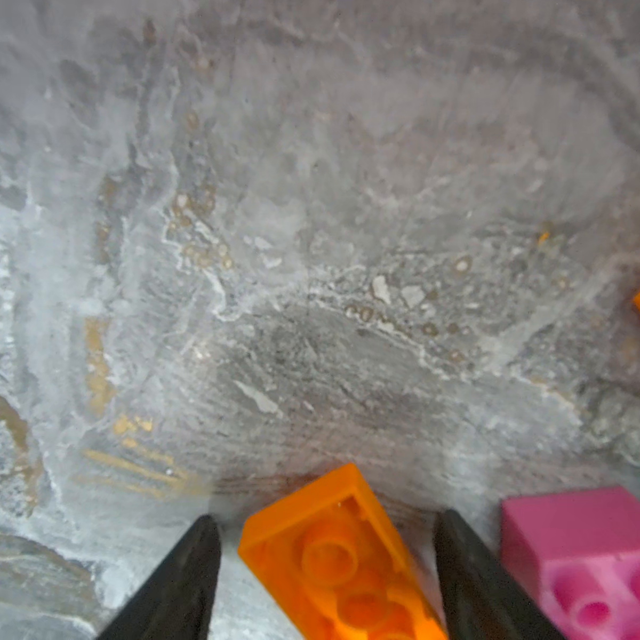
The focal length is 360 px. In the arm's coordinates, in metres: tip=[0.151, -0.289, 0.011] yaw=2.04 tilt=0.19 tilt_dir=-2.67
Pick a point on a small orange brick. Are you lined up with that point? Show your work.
Small orange brick: at (340, 558)
Where the gripper would land: (322, 537)
Error right in the image ≈ 0.004 m
Error up in the image ≈ 0.001 m
Image right, in the arm's axes = (cos(yaw), sin(yaw)) = (cos(2.04), sin(2.04)) = (-0.452, 0.892)
Image up, in the arm's axes = (-sin(yaw), cos(yaw)) = (-0.892, -0.452)
Move = error right × image right + error up × image up = 0.004 × (-0.452, 0.892) + 0.001 × (-0.892, -0.452) = (-0.003, 0.003) m
New position = tip + move = (0.151, -0.289) + (-0.003, 0.003) = (0.148, -0.286) m
Length of the move = √((-0.003)² + 0.003²) = 0.004 m
Lined up (within 0.02 m)? 0.004 < 0.02, so yes
